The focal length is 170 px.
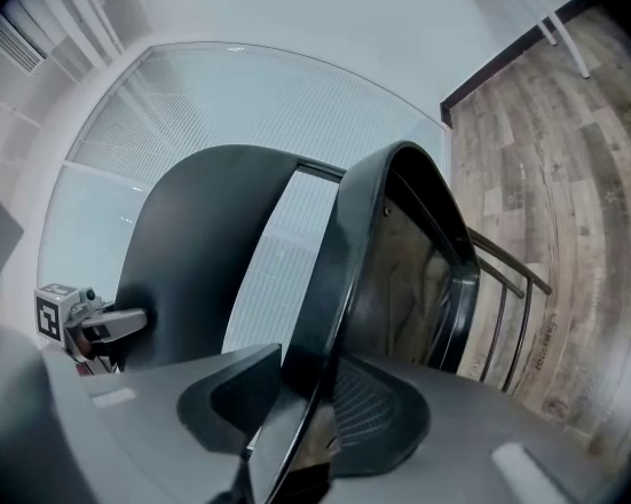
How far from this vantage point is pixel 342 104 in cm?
76.7

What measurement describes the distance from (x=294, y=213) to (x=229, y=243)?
19.47 inches

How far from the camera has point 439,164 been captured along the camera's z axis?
2.867 feet

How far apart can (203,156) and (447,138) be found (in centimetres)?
142.5

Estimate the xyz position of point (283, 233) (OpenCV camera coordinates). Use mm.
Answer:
(-125, -75, 665)

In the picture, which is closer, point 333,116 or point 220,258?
point 220,258

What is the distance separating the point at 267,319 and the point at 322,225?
434mm

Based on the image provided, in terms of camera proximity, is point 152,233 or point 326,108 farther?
point 326,108

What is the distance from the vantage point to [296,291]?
66.1 cm

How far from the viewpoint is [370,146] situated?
0.78m

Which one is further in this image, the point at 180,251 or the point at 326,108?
the point at 326,108

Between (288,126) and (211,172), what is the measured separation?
26.75 inches

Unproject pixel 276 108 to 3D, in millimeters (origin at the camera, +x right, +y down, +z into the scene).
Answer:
(-180, -699, 694)

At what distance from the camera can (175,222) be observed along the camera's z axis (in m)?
0.20

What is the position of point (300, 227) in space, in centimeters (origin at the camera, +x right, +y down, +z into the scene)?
(-5.9, -9.8, 67.9)

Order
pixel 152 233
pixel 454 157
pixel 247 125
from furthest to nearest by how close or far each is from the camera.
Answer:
pixel 454 157, pixel 247 125, pixel 152 233

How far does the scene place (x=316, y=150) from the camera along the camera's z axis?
71.7 cm

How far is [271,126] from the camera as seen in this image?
0.68 meters

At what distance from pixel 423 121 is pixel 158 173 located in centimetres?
150.4

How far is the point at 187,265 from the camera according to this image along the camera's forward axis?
0.637 ft

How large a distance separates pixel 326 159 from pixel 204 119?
62.0cm

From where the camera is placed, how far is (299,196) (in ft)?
2.25

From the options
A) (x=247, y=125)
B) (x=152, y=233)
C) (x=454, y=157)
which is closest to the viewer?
(x=152, y=233)
